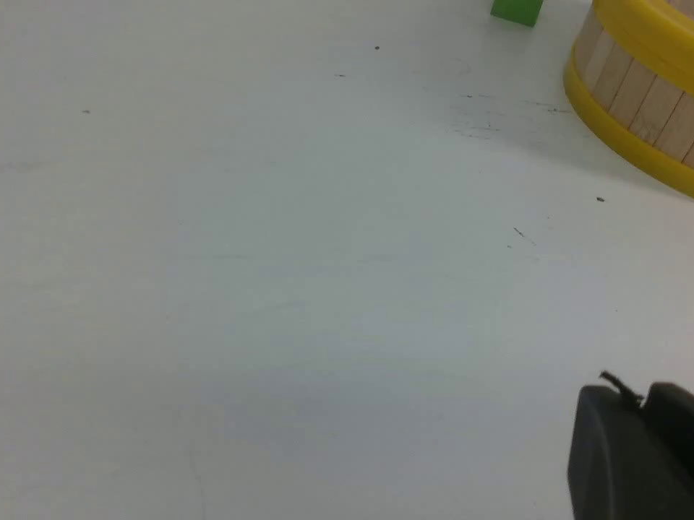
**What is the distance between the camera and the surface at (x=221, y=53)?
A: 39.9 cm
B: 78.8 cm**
A

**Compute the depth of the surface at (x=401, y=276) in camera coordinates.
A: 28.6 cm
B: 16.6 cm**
A

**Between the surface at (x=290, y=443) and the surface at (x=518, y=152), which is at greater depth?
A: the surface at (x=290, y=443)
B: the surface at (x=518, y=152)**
B

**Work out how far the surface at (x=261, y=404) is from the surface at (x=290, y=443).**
1.8 cm

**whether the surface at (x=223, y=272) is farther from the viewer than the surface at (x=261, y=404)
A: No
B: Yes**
B

